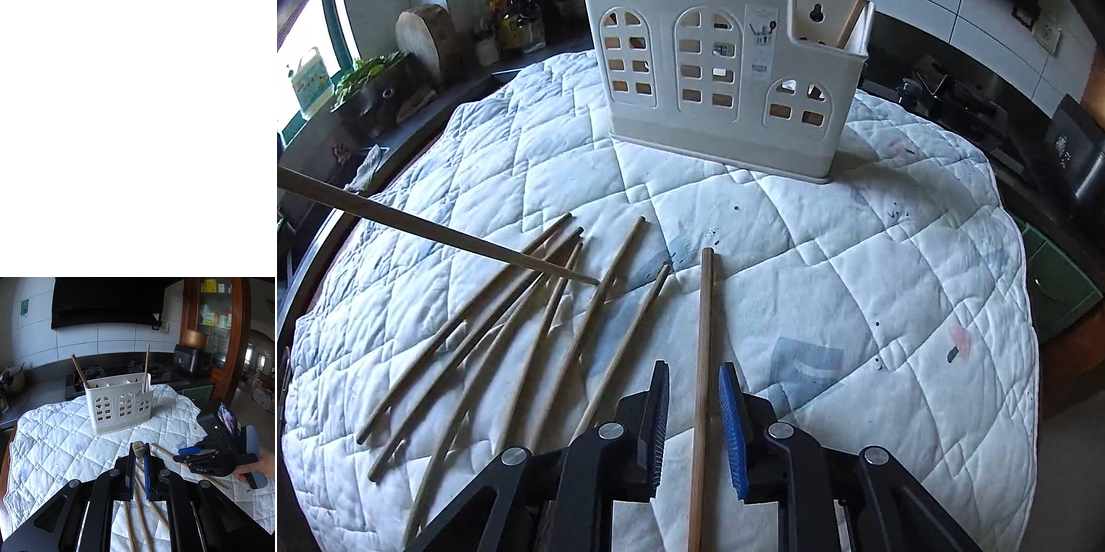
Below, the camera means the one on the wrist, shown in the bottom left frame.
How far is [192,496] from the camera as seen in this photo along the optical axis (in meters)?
0.062

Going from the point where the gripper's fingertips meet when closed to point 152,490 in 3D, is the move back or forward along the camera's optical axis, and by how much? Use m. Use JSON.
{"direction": "back", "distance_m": 0.060}

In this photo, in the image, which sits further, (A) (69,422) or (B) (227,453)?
(A) (69,422)

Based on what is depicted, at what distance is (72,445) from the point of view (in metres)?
0.317

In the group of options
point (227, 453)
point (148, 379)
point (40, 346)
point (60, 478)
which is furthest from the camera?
point (40, 346)

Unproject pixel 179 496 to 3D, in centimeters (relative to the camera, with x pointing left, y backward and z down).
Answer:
(-2.2, -5.8, 4.4)

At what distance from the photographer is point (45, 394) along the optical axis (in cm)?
60.9

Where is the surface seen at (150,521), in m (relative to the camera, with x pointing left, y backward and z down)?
(-0.022, -0.178, 0.195)

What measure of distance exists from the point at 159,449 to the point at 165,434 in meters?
0.065

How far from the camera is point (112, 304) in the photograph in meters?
0.681

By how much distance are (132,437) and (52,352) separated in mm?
917

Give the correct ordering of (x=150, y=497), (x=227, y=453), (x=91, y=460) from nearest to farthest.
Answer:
(x=150, y=497) < (x=227, y=453) < (x=91, y=460)

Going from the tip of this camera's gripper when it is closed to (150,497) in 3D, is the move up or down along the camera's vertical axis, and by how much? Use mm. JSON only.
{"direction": "down", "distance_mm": 17}

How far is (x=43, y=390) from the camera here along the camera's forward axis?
2.126ft

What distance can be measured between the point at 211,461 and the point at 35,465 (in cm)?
39.7

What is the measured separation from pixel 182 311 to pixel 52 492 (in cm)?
161.7

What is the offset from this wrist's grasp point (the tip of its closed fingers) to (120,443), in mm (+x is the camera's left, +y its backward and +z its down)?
(48, -212, 43)

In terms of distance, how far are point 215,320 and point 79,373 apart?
4.136 feet

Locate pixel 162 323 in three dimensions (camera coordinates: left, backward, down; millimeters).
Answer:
(-230, -1002, -862)

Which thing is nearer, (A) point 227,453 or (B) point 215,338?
(A) point 227,453

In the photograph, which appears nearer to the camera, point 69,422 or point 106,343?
point 69,422

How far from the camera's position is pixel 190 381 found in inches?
34.46

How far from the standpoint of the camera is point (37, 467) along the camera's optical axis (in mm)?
241

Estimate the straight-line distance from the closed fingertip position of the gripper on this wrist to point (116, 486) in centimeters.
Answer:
6.2

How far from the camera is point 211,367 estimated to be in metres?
0.981

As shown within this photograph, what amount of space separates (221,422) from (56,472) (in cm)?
34.3

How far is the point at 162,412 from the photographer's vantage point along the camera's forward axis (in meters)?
0.469
